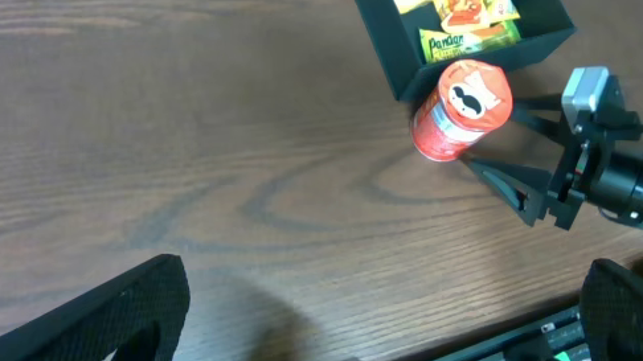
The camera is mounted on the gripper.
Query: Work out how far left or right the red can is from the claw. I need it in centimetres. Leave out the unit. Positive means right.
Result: 7
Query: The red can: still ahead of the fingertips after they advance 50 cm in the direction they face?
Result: Nope
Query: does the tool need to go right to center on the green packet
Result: Yep
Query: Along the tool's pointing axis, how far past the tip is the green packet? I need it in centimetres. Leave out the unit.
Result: 41
